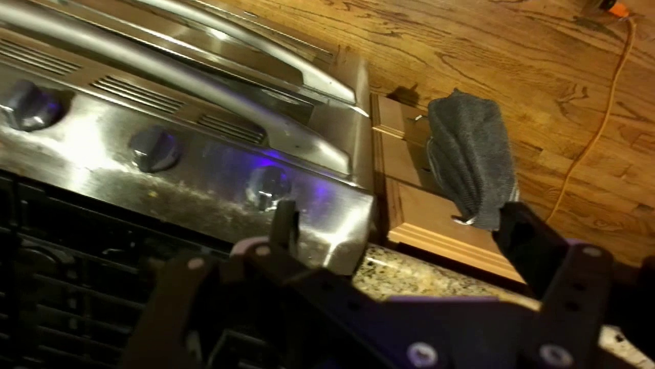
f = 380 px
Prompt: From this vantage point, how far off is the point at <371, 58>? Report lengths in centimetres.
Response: 121.6 cm

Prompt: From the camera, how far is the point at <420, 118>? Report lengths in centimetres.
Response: 104.5 cm

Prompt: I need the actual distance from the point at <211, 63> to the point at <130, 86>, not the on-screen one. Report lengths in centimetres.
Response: 20.9 cm

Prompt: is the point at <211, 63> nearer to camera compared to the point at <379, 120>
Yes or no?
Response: Yes

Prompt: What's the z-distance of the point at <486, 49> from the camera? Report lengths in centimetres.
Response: 117.9 cm

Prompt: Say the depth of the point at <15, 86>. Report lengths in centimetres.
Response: 37.2 cm

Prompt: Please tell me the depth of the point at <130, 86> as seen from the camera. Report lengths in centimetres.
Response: 45.7 cm

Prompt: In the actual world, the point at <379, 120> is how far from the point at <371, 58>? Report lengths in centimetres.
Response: 37.6 cm

